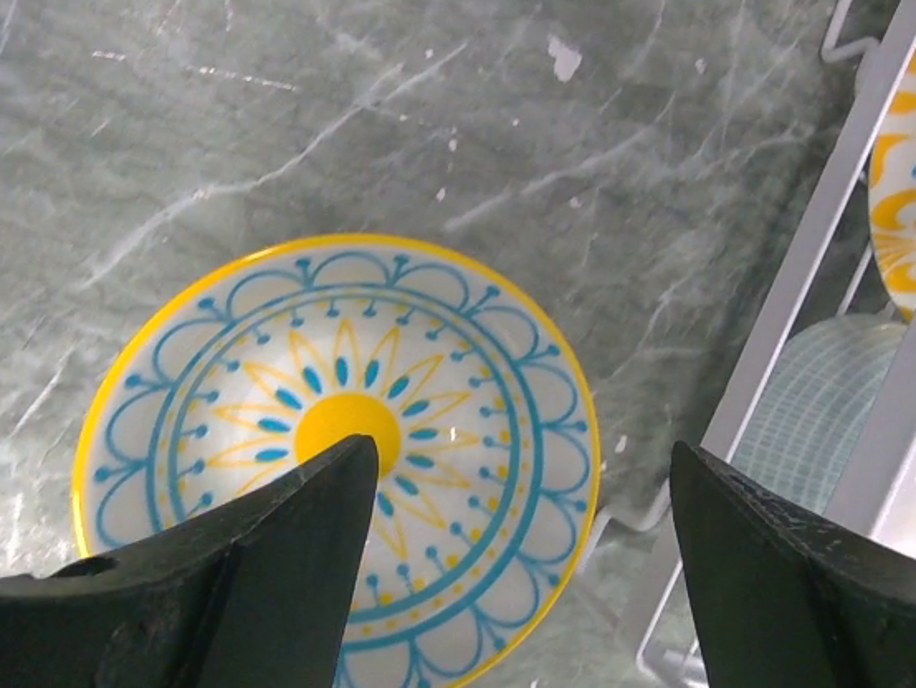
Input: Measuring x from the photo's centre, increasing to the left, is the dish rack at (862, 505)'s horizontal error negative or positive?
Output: Negative.
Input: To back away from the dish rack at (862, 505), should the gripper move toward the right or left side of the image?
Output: Left.
